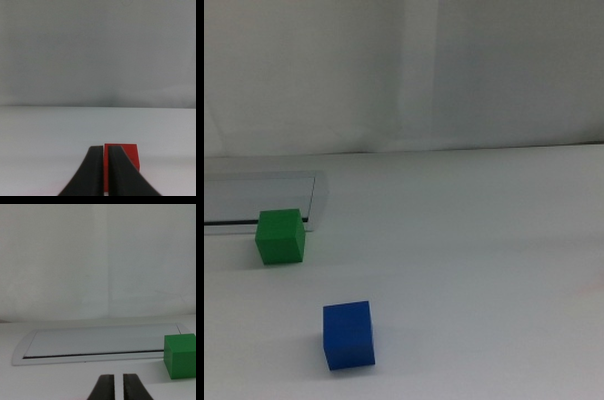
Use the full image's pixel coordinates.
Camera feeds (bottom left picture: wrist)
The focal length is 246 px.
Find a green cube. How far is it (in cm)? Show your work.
Pixel: (184, 356)
Endpoints: (182, 334), (186, 377)
Span in the image = sqrt((186 - 182)^2 + (377 - 334)^2) = 43 px
Actual span ≈ 6.5 cm
Depth = focal length * actual span / span in the image = 246 * 6.5 / 43 = 37.2 cm
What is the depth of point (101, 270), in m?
0.524
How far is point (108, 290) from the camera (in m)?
0.547
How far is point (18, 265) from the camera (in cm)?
51.5
